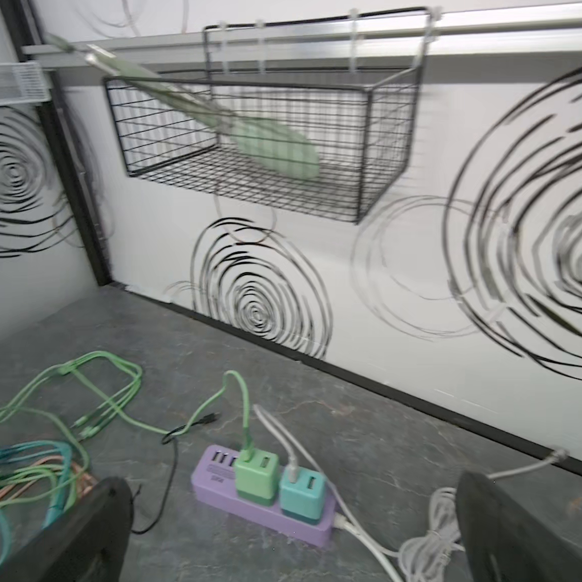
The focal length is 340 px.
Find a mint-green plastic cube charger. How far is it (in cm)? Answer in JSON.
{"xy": [301, 496], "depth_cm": 31.7}
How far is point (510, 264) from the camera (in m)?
0.392
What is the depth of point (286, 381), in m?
0.532
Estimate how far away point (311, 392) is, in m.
0.513
